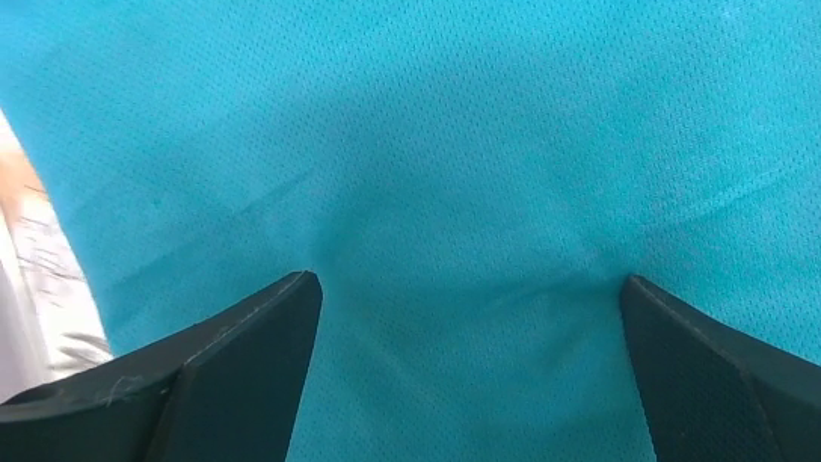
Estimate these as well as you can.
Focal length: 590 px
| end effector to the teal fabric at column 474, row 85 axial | 37 mm |
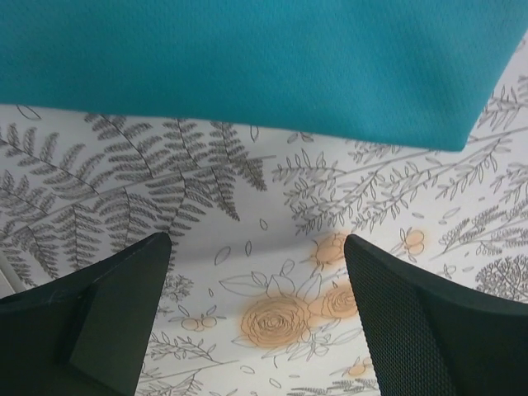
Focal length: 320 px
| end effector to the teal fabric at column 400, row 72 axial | 35 mm |
